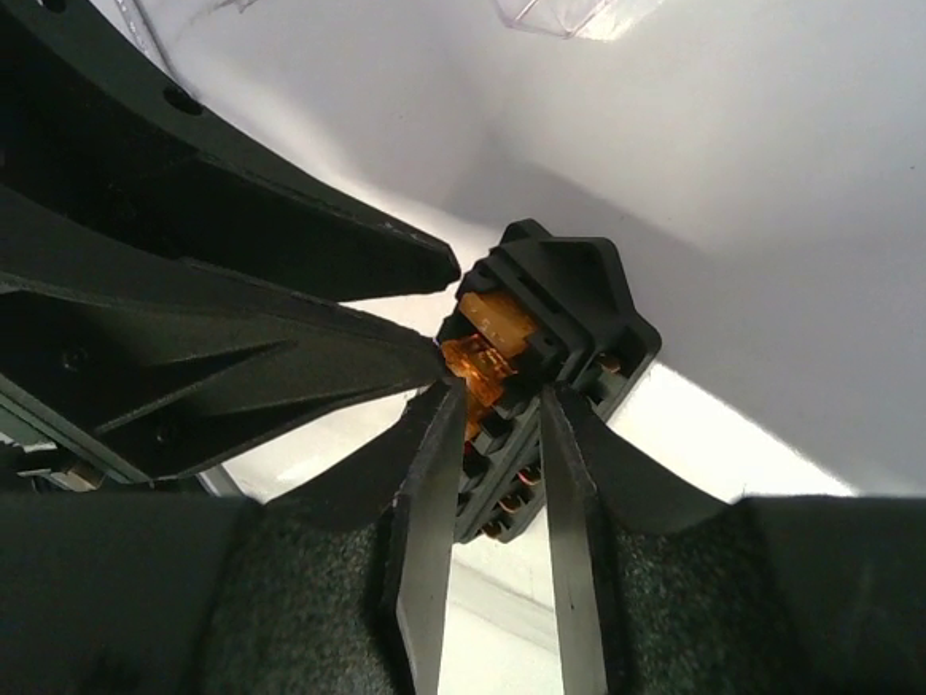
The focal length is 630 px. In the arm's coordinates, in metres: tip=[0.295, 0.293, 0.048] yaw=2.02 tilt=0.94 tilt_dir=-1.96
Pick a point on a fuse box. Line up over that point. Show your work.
Fuse box: pixel (559, 320)
Going straight down, the gripper lands at: (490, 393)
Error right in the picture ≈ 0.014 m
Error up in the picture ≈ 0.019 m
Picture right, in the arm's axes = (cos(yaw), sin(yaw)) = (cos(2.02), sin(2.02)) = (-0.434, 0.901)
Picture up, in the arm's axes = (-sin(yaw), cos(yaw)) = (-0.901, -0.434)
Move = error right × picture right + error up × picture up = 0.014 × (-0.434, 0.901) + 0.019 × (-0.901, -0.434) = (-0.023, 0.004) m
Goal = tip + move = (0.295, 0.293) + (-0.023, 0.004) = (0.272, 0.297) m
Distance to move = √((-0.023)² + 0.004²) = 0.023 m
Lined up to begin with (within 0.02 m)? 0.023 ≥ 0.02, so no
